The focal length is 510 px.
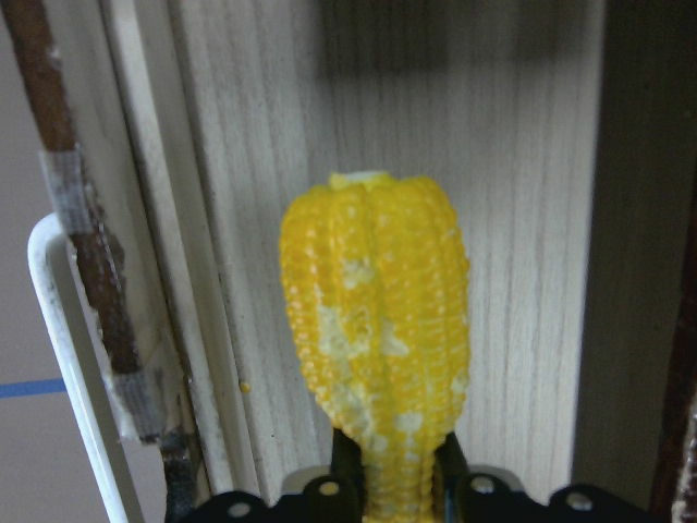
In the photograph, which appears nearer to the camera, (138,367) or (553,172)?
(138,367)

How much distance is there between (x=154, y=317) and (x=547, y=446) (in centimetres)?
19.7

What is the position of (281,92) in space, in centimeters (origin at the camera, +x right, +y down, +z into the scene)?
(-2.8, -6.3, 18.9)

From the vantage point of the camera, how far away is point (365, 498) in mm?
134

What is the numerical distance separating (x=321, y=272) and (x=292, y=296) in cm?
1.2

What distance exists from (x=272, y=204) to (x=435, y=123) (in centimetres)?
7.1

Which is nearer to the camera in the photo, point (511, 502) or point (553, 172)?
point (511, 502)

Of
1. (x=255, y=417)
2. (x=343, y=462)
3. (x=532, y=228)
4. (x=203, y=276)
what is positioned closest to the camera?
(x=343, y=462)

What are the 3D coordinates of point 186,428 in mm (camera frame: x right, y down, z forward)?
(-60, 59, 178)

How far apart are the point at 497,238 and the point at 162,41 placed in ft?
0.473

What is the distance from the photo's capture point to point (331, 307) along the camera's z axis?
0.120 metres

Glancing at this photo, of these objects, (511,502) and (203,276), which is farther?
(203,276)

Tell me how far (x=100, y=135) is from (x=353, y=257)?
0.074 meters

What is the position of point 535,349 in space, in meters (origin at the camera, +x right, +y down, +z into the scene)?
(0.081, 0.040, 0.231)

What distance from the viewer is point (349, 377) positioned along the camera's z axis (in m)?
0.125

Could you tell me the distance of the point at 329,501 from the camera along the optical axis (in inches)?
4.20

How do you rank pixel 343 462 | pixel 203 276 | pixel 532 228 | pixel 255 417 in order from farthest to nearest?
1. pixel 255 417
2. pixel 532 228
3. pixel 203 276
4. pixel 343 462

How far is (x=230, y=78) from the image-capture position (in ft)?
0.608

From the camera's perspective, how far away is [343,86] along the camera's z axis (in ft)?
0.622

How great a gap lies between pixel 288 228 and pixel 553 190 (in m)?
0.128

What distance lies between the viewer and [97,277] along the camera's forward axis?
0.132 m

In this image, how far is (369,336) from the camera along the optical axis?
0.120m

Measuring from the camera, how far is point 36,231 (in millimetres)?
169
